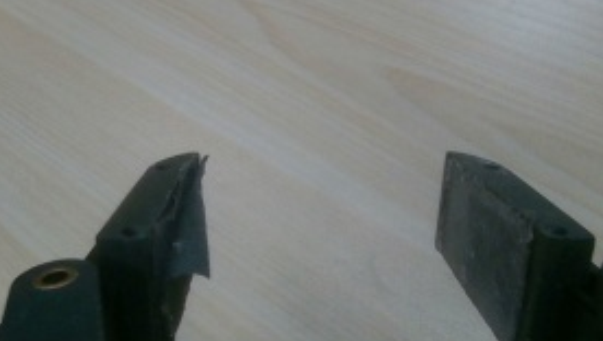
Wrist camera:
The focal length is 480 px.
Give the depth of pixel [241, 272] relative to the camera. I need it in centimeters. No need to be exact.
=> 17 centimeters.
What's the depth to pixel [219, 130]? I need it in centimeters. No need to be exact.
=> 20 centimeters.
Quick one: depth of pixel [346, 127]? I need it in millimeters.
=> 195 millimeters.
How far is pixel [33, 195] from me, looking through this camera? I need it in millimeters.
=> 190 millimeters.
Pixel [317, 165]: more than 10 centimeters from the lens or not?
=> Yep.
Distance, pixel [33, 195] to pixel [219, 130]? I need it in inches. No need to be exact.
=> 3 inches.
